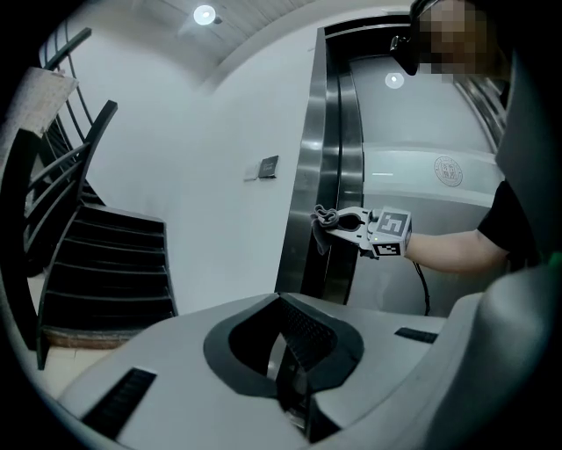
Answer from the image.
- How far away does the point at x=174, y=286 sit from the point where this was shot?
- 96.9 centimetres
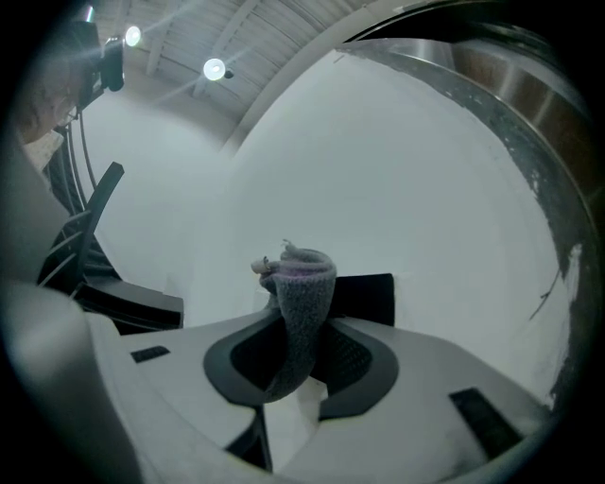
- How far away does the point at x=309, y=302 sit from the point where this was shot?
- 7.9 centimetres
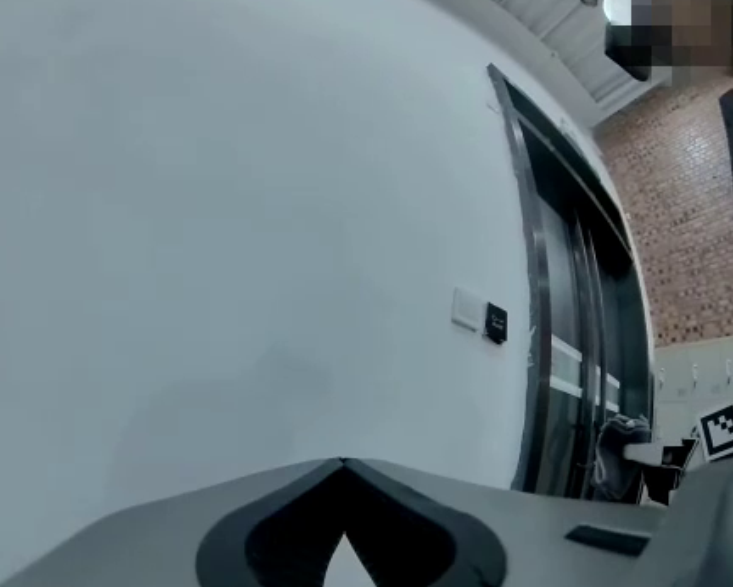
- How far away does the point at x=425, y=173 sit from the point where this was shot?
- 64.5 centimetres
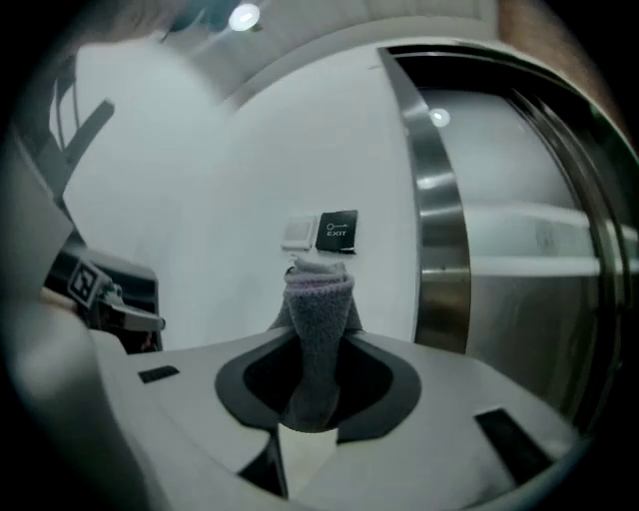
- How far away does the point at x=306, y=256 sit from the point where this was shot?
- 33.1 centimetres
